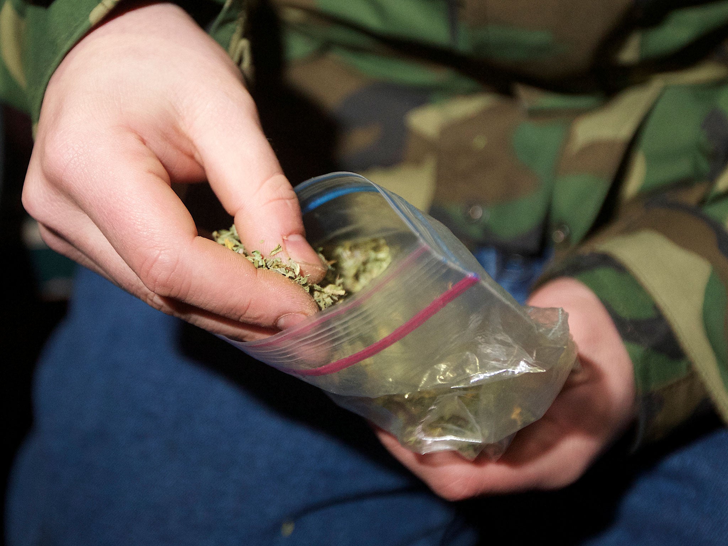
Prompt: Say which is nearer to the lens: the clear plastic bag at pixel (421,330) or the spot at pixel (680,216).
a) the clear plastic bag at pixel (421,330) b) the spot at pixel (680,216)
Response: a

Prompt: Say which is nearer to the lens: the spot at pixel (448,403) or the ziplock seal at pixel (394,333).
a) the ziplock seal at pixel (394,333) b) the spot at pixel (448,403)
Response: a

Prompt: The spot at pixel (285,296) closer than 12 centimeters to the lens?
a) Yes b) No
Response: b

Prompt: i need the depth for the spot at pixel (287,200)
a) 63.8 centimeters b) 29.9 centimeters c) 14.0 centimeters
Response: b

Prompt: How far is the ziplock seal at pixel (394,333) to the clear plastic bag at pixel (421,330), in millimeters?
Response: 11 millimeters

